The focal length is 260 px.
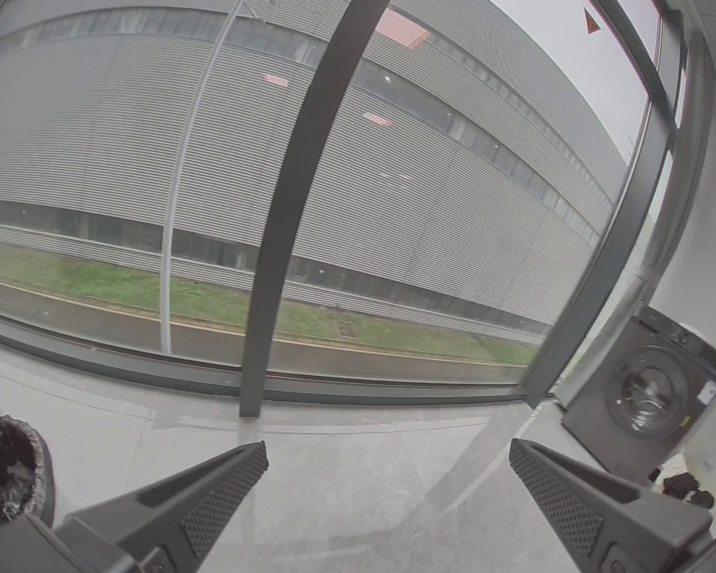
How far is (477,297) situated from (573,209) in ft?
1.73

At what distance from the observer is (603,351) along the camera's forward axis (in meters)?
0.86

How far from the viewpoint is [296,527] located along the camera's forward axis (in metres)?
0.43

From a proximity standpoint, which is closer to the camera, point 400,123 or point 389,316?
point 400,123

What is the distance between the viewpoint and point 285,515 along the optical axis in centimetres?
44.9

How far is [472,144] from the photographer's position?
64.5 cm

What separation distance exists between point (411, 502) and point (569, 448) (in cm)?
91.8

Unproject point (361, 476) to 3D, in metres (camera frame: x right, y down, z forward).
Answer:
(0.002, 0.516, 0.599)

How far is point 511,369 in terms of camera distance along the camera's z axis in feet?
3.64

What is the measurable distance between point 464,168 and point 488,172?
0.08 metres

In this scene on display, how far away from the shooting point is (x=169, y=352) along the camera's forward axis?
74.3 centimetres

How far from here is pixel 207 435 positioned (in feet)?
1.88

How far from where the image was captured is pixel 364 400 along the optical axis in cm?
85.3

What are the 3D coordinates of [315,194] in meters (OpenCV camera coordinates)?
(-0.110, -0.237, 0.652)

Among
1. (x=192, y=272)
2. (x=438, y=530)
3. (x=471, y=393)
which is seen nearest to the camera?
(x=438, y=530)

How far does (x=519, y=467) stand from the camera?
0.232 ft

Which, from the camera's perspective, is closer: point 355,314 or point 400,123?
point 400,123

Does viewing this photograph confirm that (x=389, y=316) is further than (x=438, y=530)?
Yes

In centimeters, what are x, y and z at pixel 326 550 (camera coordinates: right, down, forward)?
(-8.3, 56.5, 39.3)

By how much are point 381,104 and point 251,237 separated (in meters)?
0.47

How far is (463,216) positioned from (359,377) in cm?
66.7

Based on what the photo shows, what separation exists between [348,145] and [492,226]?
1.682 feet

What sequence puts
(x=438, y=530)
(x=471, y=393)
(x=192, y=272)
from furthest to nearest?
(x=471, y=393)
(x=192, y=272)
(x=438, y=530)
